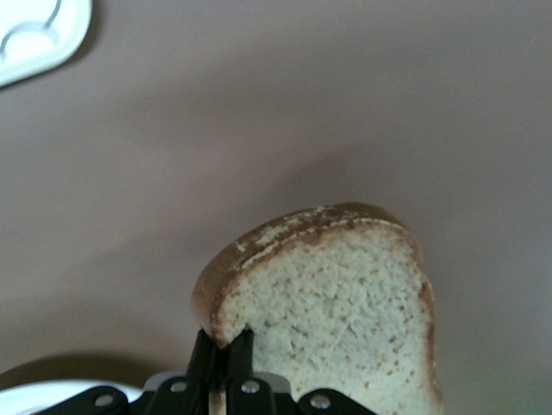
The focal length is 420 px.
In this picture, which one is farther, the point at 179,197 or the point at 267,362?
the point at 179,197

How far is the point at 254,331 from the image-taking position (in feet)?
0.51

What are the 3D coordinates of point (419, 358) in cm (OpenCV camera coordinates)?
(6.2, 6.6, 18.8)

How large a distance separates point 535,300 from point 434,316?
10.14 inches

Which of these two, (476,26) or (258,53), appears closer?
(258,53)

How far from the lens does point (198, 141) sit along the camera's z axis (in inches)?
10.45

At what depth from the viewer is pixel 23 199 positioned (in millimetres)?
251

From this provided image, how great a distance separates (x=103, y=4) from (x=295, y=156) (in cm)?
14.5

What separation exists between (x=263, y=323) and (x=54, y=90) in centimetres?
18.3

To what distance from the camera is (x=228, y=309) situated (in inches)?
5.78

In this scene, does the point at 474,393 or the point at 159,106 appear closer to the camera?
the point at 159,106

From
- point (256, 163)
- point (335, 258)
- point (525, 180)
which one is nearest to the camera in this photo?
point (335, 258)

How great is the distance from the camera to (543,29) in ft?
0.97

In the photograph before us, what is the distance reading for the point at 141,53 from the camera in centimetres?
24.0

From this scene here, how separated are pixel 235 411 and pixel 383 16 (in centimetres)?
24.6

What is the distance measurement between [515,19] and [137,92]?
0.25 meters

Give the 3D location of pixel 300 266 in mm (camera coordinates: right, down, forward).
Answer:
(8, 21, 154)

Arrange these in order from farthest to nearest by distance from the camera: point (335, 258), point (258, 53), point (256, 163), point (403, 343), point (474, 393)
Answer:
point (474, 393) > point (256, 163) > point (258, 53) > point (403, 343) > point (335, 258)

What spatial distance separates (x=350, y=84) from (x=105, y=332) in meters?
0.24

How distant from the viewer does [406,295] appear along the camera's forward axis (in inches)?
6.85

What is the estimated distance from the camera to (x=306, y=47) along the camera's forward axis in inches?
10.30

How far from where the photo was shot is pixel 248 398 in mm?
113

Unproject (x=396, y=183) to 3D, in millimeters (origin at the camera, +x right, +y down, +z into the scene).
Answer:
(86, -17, 310)
